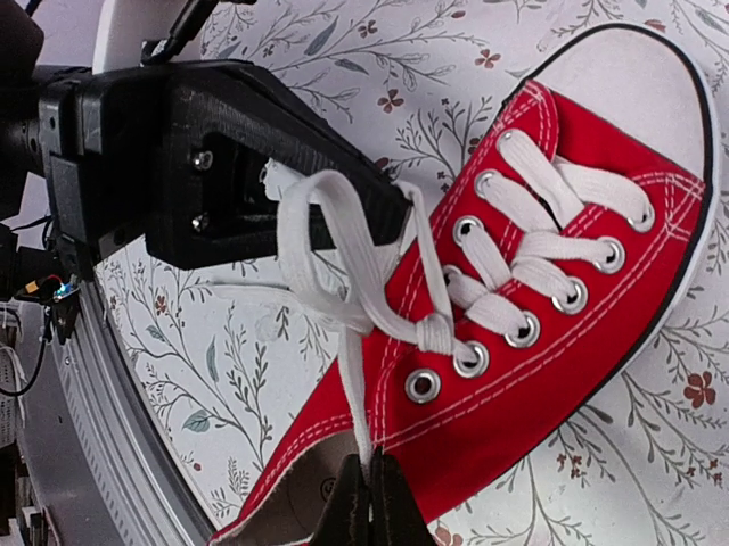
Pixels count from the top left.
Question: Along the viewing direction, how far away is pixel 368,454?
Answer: 3.6 in

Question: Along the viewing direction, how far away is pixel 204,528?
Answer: 8.5 in

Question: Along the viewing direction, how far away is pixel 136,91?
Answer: 3.3 in

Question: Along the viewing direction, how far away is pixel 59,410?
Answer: 14.4 in

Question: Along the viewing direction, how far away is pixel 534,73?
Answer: 4.5 in

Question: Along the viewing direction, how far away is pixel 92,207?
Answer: 3.5 in

